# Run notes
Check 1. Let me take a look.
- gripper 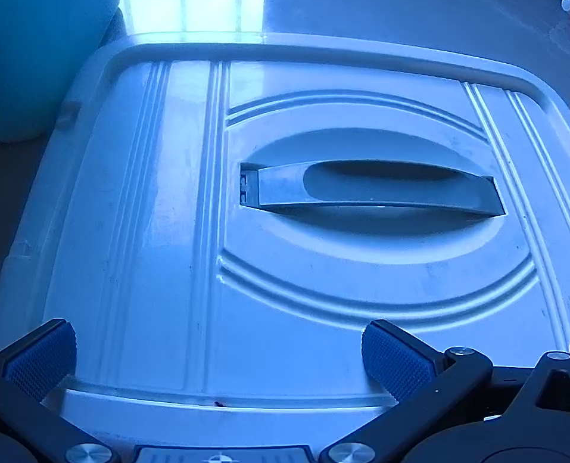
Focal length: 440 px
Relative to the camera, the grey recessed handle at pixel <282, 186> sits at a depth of 0.193 m.
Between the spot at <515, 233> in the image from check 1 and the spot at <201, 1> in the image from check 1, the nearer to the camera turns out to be the spot at <515, 233> in the image from check 1.
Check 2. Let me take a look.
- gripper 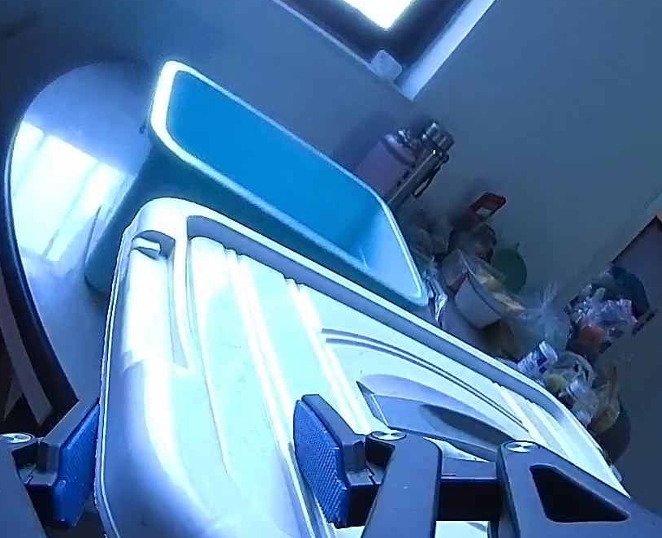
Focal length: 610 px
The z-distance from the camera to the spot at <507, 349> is 1.231 m.
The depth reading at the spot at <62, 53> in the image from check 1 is 0.197 m.
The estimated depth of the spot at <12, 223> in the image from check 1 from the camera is 0.175 m.
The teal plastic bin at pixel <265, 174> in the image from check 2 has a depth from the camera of 0.719 m.
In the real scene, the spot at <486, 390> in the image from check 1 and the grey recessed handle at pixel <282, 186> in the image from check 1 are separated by 0.127 m, point to point.
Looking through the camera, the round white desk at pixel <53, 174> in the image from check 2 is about 0.638 m away.
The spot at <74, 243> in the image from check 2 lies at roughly 0.577 m from the camera.
